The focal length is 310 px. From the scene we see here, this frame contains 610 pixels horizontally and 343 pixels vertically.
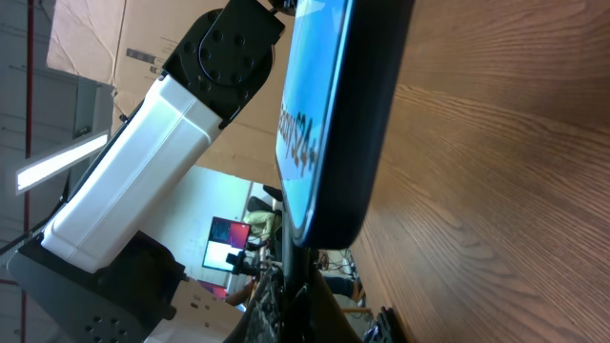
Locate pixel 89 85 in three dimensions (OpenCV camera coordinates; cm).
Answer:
(-211.6, -84.0, 304.4)

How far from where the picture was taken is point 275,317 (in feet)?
0.205

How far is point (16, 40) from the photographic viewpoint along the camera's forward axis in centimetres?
264.9

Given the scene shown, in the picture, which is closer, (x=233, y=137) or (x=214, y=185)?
(x=233, y=137)

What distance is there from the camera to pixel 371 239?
2.225 feet

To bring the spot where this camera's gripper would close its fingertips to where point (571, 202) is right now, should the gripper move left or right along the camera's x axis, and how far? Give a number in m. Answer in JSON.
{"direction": "right", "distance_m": 0.253}

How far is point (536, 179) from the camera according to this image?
33.1 centimetres

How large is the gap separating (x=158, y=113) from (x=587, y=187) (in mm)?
372

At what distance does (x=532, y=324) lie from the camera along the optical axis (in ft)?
0.962

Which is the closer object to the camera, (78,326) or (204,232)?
(78,326)

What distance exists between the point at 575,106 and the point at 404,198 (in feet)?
1.028

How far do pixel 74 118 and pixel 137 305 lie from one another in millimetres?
3470

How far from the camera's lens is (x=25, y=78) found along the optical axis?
2.730 m

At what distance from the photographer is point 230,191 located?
3.569 m

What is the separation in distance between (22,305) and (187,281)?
14.004ft

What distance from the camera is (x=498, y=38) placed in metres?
0.450

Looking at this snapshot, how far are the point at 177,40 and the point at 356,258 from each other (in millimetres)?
664

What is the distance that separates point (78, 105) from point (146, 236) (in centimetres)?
343.8

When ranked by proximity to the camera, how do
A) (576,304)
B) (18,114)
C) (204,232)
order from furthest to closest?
(204,232) → (18,114) → (576,304)

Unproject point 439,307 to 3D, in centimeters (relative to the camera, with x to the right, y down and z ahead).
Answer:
(18.7, 18.7, 41.9)

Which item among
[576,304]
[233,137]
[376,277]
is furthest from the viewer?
[233,137]

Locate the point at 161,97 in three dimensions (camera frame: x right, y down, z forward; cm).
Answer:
(-9.9, -5.1, 21.7)

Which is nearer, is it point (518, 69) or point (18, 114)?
point (518, 69)

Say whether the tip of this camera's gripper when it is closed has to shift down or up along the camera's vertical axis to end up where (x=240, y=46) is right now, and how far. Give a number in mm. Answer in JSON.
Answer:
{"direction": "up", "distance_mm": 116}

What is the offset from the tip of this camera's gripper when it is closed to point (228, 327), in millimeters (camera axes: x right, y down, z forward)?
(-76, 128, 224)

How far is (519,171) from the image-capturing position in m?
0.354

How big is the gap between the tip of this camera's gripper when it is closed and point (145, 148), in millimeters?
187
